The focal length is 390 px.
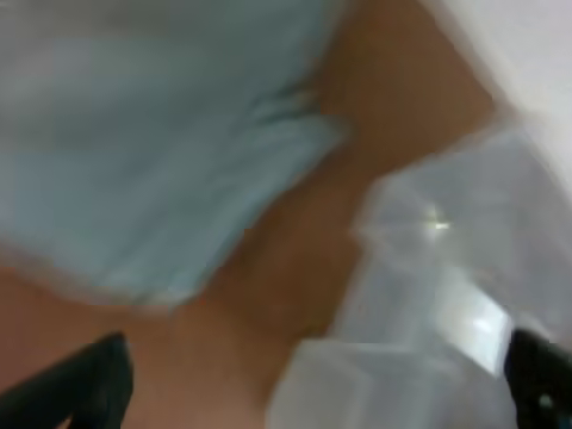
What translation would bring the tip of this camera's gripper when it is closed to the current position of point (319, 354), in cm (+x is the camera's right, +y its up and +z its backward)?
(1.9, -7.6, -20.7)

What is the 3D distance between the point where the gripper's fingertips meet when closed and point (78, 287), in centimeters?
18.5

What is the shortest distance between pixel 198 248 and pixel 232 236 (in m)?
0.03

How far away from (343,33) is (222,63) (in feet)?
0.45

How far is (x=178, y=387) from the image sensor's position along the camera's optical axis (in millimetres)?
249

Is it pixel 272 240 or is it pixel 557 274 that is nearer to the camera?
pixel 272 240

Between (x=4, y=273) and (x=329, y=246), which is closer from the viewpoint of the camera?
(x=4, y=273)

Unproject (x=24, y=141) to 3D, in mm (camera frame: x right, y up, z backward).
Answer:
(-145, 41, -229)

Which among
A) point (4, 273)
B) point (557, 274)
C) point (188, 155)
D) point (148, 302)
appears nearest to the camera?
point (4, 273)

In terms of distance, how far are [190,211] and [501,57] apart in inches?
16.90

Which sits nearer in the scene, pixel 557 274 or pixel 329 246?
pixel 329 246

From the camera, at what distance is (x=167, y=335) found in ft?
0.82

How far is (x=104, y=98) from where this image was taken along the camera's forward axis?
0.25 m

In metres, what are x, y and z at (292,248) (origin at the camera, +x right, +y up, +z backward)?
(0.006, -0.027, -0.304)

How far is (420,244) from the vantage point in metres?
0.37

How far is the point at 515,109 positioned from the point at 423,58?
0.18 metres

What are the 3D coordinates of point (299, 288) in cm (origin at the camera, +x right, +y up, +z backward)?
(1.1, -5.8, -30.1)

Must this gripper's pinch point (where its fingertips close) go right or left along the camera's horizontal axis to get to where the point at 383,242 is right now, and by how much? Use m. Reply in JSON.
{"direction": "right", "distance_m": 0.082}

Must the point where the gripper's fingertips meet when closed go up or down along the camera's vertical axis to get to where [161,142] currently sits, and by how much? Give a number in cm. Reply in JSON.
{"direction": "up", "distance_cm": 8.2}

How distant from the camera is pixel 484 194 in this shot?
34.0 cm

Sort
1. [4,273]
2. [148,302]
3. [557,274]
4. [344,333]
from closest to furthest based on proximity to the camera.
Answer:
[4,273], [148,302], [344,333], [557,274]

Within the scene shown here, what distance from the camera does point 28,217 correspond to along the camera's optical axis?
0.736 feet

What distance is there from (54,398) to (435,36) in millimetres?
492

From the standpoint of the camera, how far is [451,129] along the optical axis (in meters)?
0.43

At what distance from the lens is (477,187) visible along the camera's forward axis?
339mm

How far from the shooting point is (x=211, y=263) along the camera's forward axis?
0.27m

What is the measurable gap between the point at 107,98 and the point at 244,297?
0.518ft
